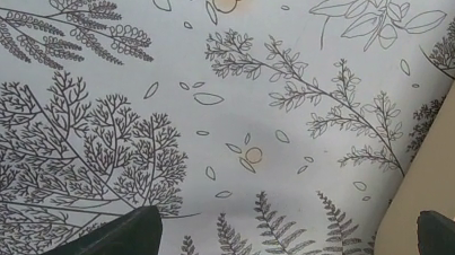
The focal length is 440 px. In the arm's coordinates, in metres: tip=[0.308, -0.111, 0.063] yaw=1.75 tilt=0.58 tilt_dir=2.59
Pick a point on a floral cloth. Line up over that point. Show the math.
Floral cloth: at (236, 61)
Where the gripper would land: (245, 166)
Offset right in the picture ≈ -0.002 m
Offset up in the picture ≈ 0.045 m
Picture right, in the arm's axes = (cos(yaw), sin(yaw)) = (cos(1.75), sin(1.75)) = (-0.178, 0.984)
Picture up, in the arm's axes = (-sin(yaw), cos(yaw)) = (-0.984, -0.178)
Move = offset right × picture right + offset up × picture up = -0.002 × (-0.178, 0.984) + 0.045 × (-0.984, -0.178) = (-0.044, -0.010) m
Goal = tip + move = (0.308, -0.111) + (-0.044, -0.010) = (0.264, -0.121) m
Length of the move = √((-0.044)² + (-0.010)²) = 0.045 m
Lined up to begin with (within 0.02 m)? 0.045 ≥ 0.02, so no
